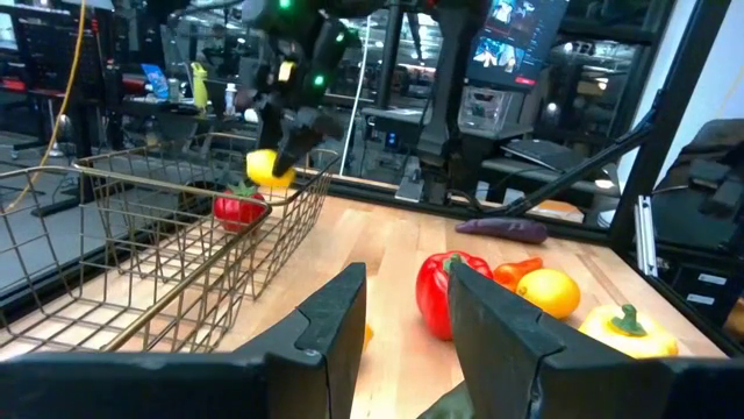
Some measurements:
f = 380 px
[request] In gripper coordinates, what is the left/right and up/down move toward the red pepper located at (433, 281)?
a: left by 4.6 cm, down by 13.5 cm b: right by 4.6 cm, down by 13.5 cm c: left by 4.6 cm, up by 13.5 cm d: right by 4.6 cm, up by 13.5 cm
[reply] b: right by 4.6 cm, down by 13.5 cm
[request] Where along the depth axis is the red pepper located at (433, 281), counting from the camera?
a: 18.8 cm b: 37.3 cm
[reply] b: 37.3 cm
